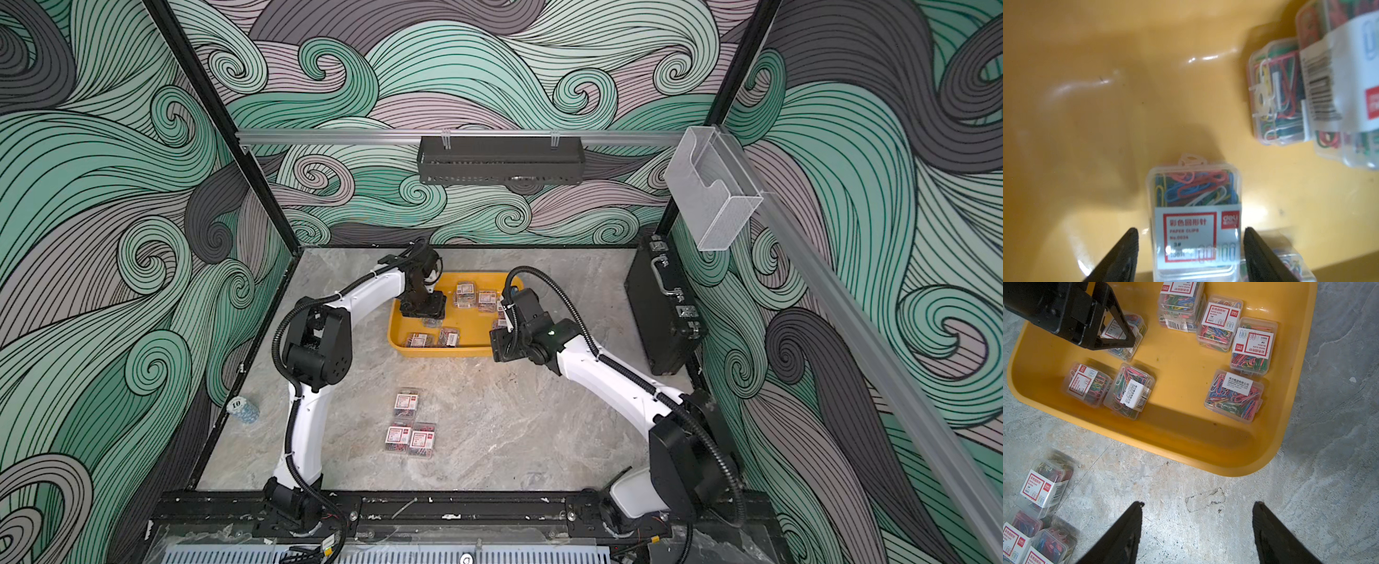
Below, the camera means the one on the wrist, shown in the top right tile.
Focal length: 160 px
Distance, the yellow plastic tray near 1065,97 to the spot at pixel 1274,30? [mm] 125
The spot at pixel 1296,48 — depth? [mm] 79
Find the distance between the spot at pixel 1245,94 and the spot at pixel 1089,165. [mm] 108
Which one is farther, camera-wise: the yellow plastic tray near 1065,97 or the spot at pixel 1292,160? spot at pixel 1292,160
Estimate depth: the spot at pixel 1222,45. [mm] 90
